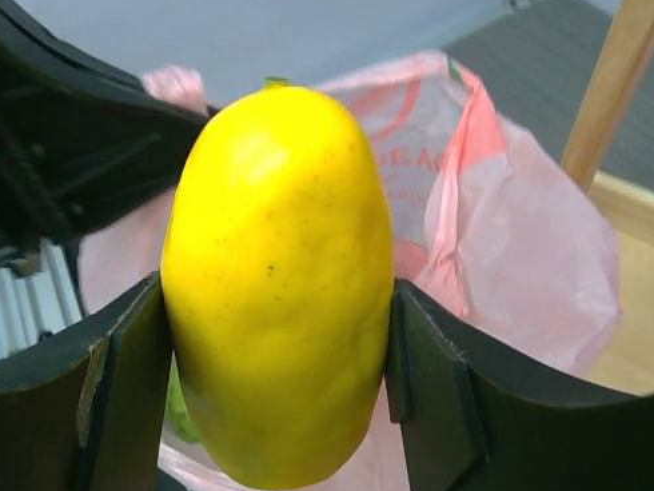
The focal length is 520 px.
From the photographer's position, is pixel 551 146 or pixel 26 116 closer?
pixel 26 116

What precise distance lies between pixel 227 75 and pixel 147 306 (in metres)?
0.567

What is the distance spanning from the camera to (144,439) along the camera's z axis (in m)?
0.113

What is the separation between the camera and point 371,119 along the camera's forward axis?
34.7 centimetres

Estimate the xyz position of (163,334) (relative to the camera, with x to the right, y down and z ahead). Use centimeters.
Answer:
(-4.0, 2.2, 12.7)

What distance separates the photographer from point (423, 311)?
117mm

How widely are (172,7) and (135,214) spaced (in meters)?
0.386

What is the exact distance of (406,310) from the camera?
12.8 cm

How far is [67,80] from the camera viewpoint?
165 mm

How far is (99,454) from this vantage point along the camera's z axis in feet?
0.285

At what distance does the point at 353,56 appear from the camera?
2.324 feet

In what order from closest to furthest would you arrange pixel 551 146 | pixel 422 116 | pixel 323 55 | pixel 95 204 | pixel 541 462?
pixel 541 462, pixel 95 204, pixel 422 116, pixel 551 146, pixel 323 55

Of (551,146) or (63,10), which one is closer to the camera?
(63,10)

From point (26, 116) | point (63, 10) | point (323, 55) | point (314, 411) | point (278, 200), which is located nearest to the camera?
point (278, 200)

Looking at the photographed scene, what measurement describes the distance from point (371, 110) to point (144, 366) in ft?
0.878

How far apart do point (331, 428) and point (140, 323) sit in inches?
2.04

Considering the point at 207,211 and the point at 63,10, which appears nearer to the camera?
the point at 207,211

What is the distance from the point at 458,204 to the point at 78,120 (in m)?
0.194

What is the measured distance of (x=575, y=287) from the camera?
24.8 centimetres

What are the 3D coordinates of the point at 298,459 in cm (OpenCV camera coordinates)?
(-0.7, 5.2, 12.9)

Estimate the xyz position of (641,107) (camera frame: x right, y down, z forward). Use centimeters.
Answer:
(34.6, -15.3, 58.9)

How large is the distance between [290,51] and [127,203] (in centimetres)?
49.7

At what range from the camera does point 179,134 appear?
20.0 centimetres
